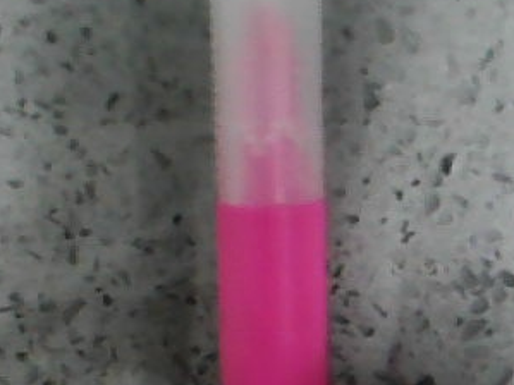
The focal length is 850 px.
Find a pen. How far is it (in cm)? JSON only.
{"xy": [277, 336], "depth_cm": 11.5}
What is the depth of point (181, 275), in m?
0.130
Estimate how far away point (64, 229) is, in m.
0.132
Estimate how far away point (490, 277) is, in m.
0.122
